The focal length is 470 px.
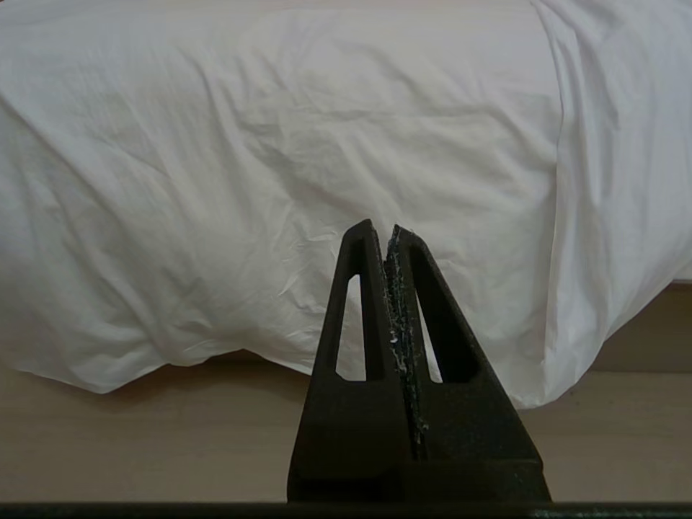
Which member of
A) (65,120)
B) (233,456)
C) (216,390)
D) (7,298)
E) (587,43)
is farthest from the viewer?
(216,390)

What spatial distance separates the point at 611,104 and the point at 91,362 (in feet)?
2.38

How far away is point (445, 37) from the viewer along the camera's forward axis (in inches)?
20.04

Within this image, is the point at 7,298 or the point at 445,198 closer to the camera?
the point at 445,198

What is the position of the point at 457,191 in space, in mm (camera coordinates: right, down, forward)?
(119, -73, 497)

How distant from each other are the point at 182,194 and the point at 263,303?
158mm

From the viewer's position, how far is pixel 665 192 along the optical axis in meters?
0.44

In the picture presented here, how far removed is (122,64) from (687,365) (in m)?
1.02

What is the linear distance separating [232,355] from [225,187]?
0.45 m

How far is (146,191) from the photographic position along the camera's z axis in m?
0.53

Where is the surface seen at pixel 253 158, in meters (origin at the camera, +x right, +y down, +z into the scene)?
(-0.103, -0.113, 0.519)

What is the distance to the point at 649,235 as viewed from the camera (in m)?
0.44

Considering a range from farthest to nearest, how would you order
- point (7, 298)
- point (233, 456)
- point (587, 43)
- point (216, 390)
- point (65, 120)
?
point (216, 390) > point (233, 456) > point (7, 298) > point (65, 120) > point (587, 43)

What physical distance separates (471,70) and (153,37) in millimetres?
358

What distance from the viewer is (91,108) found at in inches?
20.64

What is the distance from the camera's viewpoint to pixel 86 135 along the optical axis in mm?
527

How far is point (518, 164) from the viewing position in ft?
1.62

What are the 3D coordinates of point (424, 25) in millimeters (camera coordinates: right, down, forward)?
(89, -264, 520)

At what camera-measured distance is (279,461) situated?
739 millimetres

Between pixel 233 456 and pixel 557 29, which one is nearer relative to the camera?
pixel 557 29

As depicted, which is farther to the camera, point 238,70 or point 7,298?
point 7,298

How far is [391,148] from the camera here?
1.633 feet

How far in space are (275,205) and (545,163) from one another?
0.30 metres
